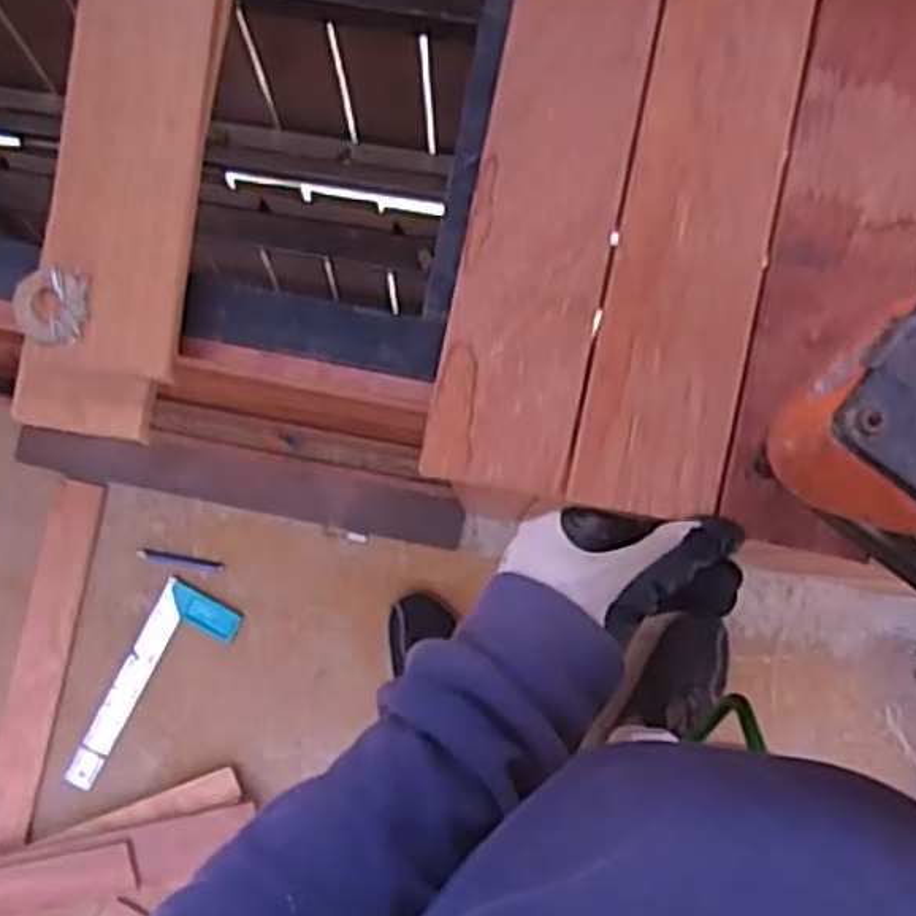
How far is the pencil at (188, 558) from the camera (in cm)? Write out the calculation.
Opposite edges: (140, 552), (225, 568)
Physical size parallel to the image plane ≈ 11.5 cm
Size in the image = sqrt((225 - 140)^2 + (568 - 552)^2) = 86 px
Focal length ≈ 1020 px
Depth = focal length * physical size / size in the image = 1020 * 11.5 / 86 = 136.4 cm
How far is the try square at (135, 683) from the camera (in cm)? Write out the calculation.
Opposite edges: (200, 588), (86, 791)
Physical size parallel to the image plane ≈ 30.8 cm
Size in the image = sqrt((200 - 86)^2 + (791 - 588)^2) = 233 px
Depth = focal length * physical size / size in the image = 1020 * 30.8 / 233 = 134.8 cm
